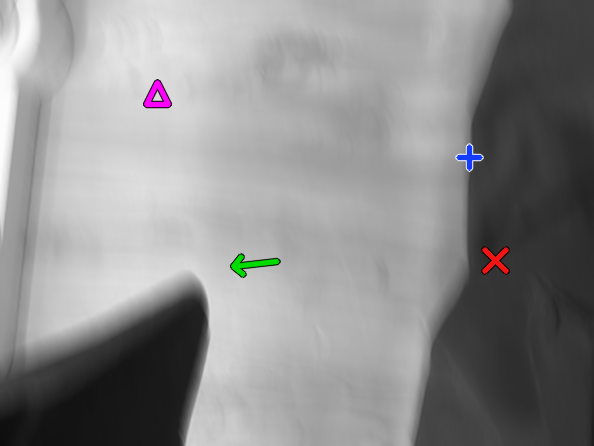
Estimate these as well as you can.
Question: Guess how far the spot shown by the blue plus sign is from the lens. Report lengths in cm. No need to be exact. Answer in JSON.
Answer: {"estimate_cm": 29}

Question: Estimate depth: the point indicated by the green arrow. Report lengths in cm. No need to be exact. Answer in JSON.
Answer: {"estimate_cm": 33}

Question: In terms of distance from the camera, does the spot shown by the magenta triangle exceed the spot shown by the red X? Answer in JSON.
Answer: {"estimate": true}

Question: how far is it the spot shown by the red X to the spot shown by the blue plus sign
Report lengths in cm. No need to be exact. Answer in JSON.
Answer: {"estimate_cm": 6}

